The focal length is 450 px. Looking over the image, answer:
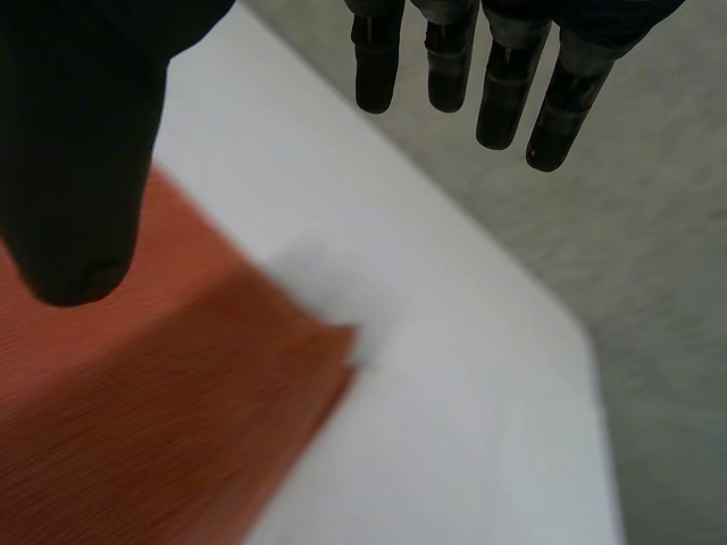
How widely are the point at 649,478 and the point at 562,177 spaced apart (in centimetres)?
48.5

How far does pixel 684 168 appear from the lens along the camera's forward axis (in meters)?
0.514

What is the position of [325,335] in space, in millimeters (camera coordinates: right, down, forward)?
(-21, 42, 283)

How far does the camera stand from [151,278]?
0.760ft

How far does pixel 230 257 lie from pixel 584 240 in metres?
0.486

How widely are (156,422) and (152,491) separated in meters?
0.027

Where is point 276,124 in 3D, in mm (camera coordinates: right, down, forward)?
(-81, -141, 437)

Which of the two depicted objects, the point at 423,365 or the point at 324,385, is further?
the point at 423,365

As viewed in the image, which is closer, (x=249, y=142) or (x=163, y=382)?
(x=163, y=382)

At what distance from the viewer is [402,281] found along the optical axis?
1.271ft

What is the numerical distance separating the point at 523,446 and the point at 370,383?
0.145m

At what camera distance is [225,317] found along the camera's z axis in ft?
0.802

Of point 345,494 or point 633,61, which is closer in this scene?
point 345,494

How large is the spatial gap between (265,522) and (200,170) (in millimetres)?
229

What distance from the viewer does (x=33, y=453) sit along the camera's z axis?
15.6 centimetres

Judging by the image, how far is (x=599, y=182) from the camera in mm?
552

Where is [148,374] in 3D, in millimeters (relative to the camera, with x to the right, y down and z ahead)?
(-94, 47, 198)

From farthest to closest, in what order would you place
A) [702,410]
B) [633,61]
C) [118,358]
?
[702,410] > [633,61] > [118,358]

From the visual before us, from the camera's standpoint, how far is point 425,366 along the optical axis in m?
0.326

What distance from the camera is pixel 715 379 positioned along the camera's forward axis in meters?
0.587

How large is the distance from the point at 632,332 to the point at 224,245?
569mm

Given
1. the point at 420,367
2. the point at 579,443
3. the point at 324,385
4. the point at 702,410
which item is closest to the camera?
the point at 324,385

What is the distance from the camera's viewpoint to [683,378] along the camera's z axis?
60.1 cm
